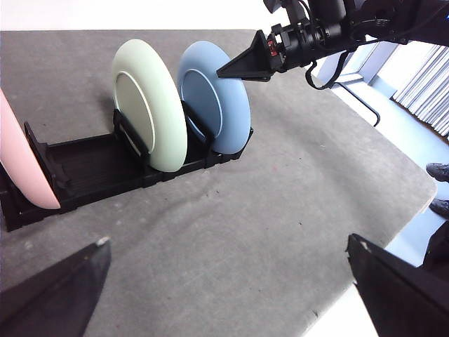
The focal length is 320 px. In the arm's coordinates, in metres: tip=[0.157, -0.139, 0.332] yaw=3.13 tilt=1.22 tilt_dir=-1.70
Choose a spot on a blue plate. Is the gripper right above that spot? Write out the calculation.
Blue plate: pixel (219, 101)
Going straight down, the gripper lands: below the picture
Offset right in the picture ≈ 0.028 m
Offset up in the picture ≈ 0.358 m
Picture right, in the arm's axes = (cos(yaw), sin(yaw)) = (cos(3.13), sin(3.13)) = (-1.000, 0.012)
Picture up, in the arm's axes = (-sin(yaw), cos(yaw)) = (-0.012, -1.000)
Move = offset right · picture right + offset up · picture up = 0.028 · (-1.000, 0.012) + 0.358 · (-0.012, -1.000) = (-0.032, -0.358) m
New position = tip + move = (0.157, -0.139) + (-0.032, -0.358) = (0.125, -0.497) m
Distance to move = √((-0.032)² + (-0.358)²) = 0.359 m
Lined up (within 0.02 m)? 0.359 ≥ 0.02, so no
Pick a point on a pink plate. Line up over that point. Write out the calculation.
Pink plate: pixel (17, 158)
Going straight down, the gripper lands: below the picture
Offset right in the picture ≈ -0.166 m
Offset up in the picture ≈ 0.164 m
Picture right, in the arm's axes = (cos(yaw), sin(yaw)) = (cos(3.13), sin(3.13)) = (-1.000, 0.012)
Picture up, in the arm's axes = (-sin(yaw), cos(yaw)) = (-0.012, -1.000)
Move = offset right · picture right + offset up · picture up = -0.166 · (-1.000, 0.012) + 0.164 · (-0.012, -1.000) = (0.164, -0.166) m
New position = tip + move = (0.157, -0.139) + (0.164, -0.166) = (0.321, -0.305) m
Distance to move = √(0.164² + (-0.166)²) = 0.233 m
Lined up before moving (within 0.02 m)? 0.233 ≥ 0.02, so no
